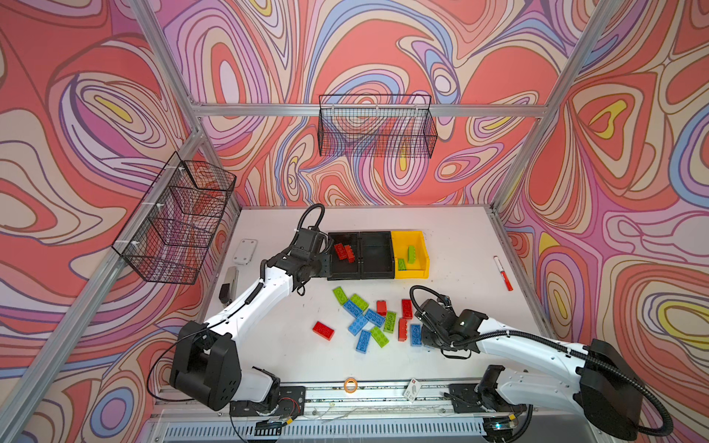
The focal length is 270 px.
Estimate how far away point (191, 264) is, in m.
0.744
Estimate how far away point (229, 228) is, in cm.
121.7
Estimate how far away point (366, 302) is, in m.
0.936
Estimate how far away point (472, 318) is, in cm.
60.7
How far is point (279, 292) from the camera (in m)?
0.549
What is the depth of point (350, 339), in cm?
85.2
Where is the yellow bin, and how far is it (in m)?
(401, 241), 1.078 m
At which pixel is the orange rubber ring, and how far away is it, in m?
(350, 379), 0.771 m
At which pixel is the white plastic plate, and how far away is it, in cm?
(246, 249), 107.3 cm
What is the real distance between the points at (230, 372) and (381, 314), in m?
0.541
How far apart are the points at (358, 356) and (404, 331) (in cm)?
16.2
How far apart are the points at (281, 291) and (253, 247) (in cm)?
58.0
